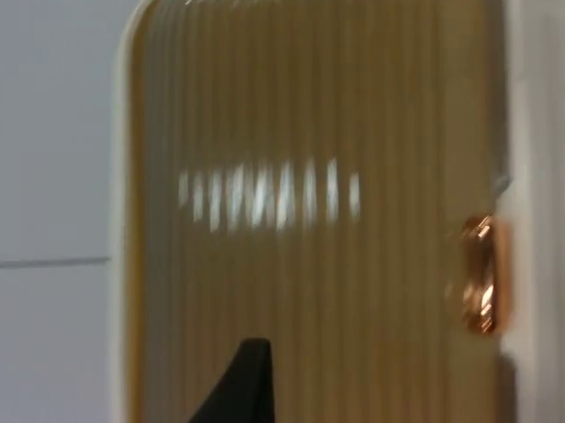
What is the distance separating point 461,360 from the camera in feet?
0.758

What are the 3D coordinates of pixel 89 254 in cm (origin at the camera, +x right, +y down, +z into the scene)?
(-17.5, 4.0, 51.3)

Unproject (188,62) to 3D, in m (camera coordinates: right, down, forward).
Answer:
(-0.045, -0.072, 0.273)

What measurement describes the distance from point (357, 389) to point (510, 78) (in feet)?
0.464

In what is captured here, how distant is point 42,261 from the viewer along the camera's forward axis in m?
0.496

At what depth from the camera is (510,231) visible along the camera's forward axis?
0.704 feet

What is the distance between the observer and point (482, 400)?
0.230m

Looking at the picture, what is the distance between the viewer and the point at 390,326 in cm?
23.6

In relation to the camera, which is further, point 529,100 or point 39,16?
point 39,16

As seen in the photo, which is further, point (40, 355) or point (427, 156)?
point (40, 355)

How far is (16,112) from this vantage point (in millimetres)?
480

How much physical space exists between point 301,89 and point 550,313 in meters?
0.138

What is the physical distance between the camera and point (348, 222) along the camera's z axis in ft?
0.791

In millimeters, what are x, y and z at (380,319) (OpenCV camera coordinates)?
(41, 46, 237)

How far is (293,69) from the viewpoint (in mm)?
253

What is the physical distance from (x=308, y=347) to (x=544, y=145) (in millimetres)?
127

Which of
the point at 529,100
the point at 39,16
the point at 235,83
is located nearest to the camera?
the point at 529,100

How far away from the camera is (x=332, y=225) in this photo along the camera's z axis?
9.57 inches

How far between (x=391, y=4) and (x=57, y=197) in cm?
36.3

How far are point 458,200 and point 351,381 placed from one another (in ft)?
0.293

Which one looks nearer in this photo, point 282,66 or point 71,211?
point 282,66

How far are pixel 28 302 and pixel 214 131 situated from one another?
0.315m

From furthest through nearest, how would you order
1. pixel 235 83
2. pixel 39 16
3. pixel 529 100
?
pixel 39 16 > pixel 235 83 > pixel 529 100
